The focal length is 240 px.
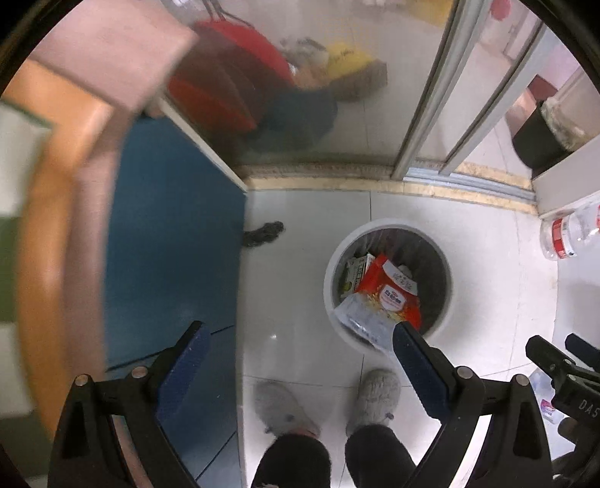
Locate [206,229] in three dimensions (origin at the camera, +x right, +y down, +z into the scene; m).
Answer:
(-0.179, -0.029, 0.423)

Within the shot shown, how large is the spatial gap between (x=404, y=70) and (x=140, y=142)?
41.3cm

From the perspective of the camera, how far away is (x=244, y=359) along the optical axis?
2.143 feet

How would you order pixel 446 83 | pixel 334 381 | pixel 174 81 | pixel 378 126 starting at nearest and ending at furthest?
pixel 446 83, pixel 174 81, pixel 378 126, pixel 334 381

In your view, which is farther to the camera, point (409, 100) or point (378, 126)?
point (378, 126)

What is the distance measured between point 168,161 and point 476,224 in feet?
2.777

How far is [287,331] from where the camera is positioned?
65.0cm

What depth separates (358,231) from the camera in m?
0.410

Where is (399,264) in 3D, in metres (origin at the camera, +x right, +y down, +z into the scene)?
(0.232, 0.045, 0.511)

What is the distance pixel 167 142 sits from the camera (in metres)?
0.280

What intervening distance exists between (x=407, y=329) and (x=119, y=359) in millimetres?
297

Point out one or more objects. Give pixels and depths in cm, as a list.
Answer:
- round white trash bin (331, 264): 41.2 cm
- green-and-white carton (355, 270): 49.9 cm
- blue panel (171, 241): 31.7 cm

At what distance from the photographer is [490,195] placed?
620 millimetres

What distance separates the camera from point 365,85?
34.8 centimetres

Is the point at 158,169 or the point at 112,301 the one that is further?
the point at 158,169

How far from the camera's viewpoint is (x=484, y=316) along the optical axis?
22.44 inches

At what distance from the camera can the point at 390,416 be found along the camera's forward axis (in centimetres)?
49.5

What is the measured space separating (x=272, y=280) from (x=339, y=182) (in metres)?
0.363
